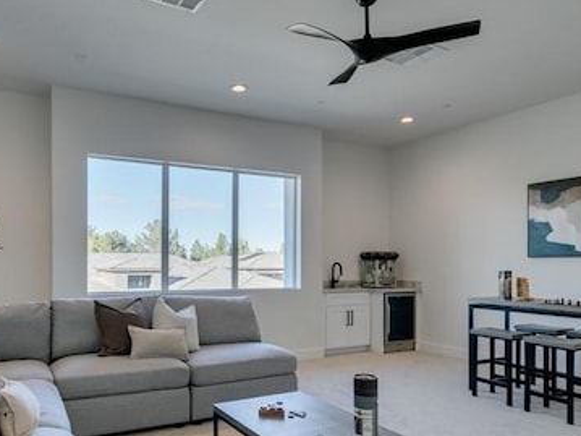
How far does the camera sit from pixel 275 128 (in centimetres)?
571

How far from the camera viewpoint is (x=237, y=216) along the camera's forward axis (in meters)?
5.47

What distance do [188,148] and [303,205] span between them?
159 centimetres

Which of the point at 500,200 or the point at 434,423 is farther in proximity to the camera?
the point at 500,200

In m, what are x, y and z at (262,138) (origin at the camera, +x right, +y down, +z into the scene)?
(-0.36, -0.92, 5.61)

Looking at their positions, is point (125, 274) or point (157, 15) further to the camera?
point (125, 274)

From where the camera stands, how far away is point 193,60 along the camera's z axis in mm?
3939

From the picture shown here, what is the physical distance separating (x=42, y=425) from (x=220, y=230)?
3553mm

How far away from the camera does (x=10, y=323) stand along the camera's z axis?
310 cm

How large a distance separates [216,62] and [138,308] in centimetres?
216

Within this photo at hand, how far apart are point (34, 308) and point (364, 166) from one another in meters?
4.92

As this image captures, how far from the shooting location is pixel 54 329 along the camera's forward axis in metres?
3.25

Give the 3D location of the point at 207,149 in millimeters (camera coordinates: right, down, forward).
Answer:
(-952, -746, 5206)

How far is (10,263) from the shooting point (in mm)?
4344

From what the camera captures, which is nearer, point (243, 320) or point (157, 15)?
point (157, 15)

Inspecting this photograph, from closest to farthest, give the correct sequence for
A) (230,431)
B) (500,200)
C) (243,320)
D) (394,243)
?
(230,431)
(243,320)
(500,200)
(394,243)

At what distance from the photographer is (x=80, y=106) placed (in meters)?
4.46

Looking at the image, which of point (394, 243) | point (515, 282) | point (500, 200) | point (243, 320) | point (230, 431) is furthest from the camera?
point (394, 243)

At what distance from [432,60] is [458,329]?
340 centimetres

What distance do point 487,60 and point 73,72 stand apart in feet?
11.6

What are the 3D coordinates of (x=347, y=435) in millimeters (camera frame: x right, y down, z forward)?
(249, 983, 2042)

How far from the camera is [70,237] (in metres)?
4.30

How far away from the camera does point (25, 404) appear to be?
67.3 inches
